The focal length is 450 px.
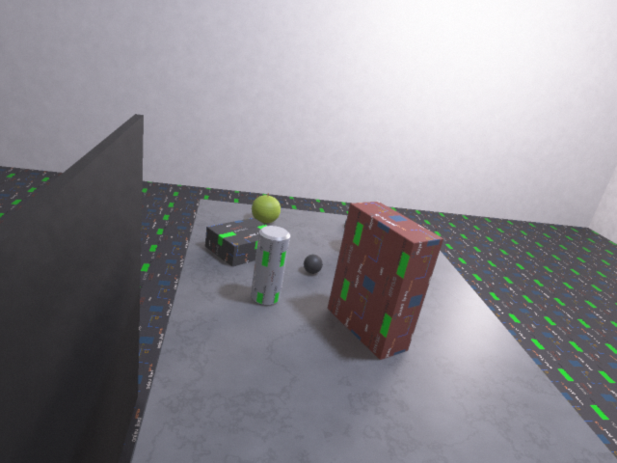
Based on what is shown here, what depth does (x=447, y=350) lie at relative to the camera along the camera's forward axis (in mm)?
761

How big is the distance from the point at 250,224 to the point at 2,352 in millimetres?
556

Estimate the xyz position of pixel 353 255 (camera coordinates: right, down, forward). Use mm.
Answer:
(74, 39, 739)

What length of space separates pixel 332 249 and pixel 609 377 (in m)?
1.707

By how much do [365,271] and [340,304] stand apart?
96 mm

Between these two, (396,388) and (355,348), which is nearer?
(396,388)

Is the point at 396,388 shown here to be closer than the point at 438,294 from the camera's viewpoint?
Yes

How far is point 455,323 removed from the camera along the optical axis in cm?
84.4

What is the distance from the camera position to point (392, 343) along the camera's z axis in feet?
2.318

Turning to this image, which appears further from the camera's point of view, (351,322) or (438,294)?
(438,294)

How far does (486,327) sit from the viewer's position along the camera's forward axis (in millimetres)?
850

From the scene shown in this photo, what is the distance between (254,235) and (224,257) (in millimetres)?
76

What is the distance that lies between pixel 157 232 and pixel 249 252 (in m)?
1.784

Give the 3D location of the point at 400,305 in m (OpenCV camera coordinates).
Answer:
(0.138, 0.110, 0.672)

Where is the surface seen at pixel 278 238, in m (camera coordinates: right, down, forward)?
(-0.050, 0.012, 0.740)

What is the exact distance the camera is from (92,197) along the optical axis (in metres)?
0.754

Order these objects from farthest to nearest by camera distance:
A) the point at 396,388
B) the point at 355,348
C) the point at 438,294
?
the point at 438,294, the point at 355,348, the point at 396,388

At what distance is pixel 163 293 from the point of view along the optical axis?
2009mm

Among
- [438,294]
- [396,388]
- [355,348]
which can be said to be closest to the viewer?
[396,388]

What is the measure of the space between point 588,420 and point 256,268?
1.638 meters

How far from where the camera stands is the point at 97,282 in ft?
2.768

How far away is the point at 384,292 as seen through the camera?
68.5cm

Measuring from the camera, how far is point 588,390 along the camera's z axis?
1889 millimetres
